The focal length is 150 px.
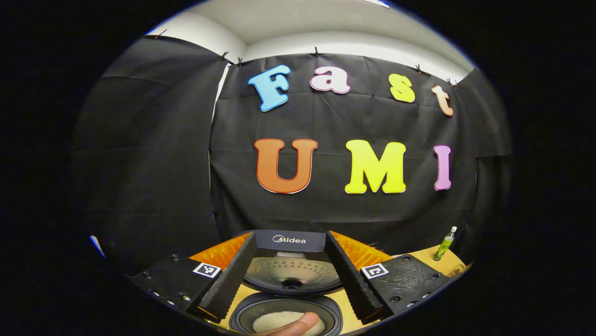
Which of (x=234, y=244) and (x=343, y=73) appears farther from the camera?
(x=343, y=73)

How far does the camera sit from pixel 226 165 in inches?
27.98

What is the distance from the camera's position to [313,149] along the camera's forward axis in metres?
0.662

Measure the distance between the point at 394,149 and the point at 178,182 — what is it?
1.048 metres

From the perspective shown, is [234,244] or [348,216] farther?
[348,216]

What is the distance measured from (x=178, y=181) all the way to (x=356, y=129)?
2.931 ft

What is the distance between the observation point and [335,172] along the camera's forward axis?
25.37 inches

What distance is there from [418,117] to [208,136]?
1.163 meters

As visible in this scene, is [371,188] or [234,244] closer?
[234,244]

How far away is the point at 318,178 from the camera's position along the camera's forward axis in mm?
652

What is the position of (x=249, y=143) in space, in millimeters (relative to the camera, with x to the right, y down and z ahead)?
(-231, -138, 703)

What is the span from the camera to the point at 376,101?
61.4cm

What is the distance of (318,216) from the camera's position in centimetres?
64.3

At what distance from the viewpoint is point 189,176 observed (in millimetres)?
594

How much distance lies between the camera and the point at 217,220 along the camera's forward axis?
0.729 metres

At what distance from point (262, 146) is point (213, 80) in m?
0.579

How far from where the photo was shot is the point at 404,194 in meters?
0.581

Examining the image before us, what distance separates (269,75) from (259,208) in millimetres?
831

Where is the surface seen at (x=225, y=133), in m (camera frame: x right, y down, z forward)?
(-0.385, -0.216, 0.718)

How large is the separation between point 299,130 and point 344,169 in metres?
0.286

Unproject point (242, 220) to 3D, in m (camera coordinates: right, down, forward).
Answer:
(-0.285, 0.307, 0.707)
